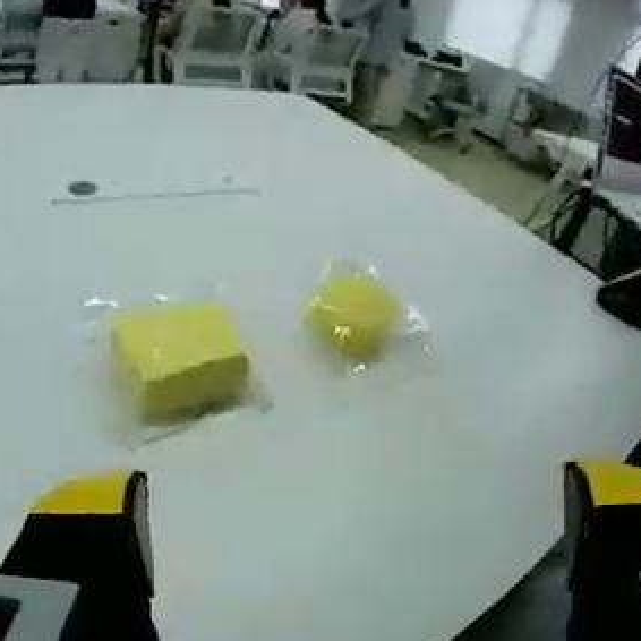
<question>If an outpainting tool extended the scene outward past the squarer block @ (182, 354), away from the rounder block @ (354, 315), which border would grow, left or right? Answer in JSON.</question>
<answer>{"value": "left"}</answer>
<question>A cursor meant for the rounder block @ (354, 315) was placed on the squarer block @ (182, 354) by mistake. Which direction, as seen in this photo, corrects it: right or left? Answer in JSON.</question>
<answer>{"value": "right"}</answer>
